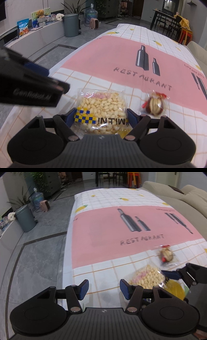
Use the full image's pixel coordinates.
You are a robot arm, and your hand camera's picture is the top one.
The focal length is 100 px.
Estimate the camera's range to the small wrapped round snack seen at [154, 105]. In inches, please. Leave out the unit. 5.6
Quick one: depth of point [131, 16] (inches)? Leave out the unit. 153.4
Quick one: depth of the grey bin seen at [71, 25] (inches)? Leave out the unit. 48.5
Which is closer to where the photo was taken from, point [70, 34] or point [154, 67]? point [154, 67]
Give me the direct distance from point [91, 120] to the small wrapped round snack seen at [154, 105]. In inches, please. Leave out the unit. 4.1
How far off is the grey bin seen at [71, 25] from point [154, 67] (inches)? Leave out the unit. 58.2
